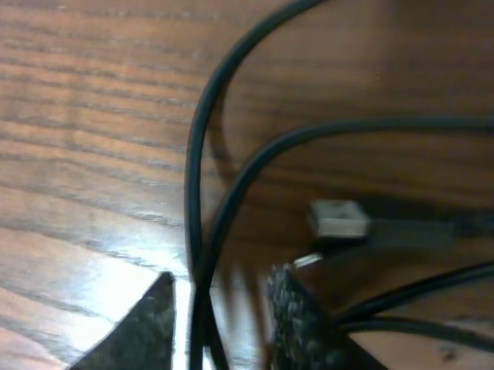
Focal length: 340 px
<question>Grasp planning: width of the plug at 340,218?
Options: 2.9 cm | 1.5 cm</question>
<answer>1.5 cm</answer>
<question>Along its longest axis, how long is the plug at 340,218?
Options: 2.1 cm | 1.0 cm | 4.2 cm | 8.4 cm</question>
<answer>4.2 cm</answer>
<question>Camera-to-plug at 340,218 range?
Options: 17.5 cm | 31.1 cm | 55.4 cm | 9.8 cm</question>
<answer>9.8 cm</answer>
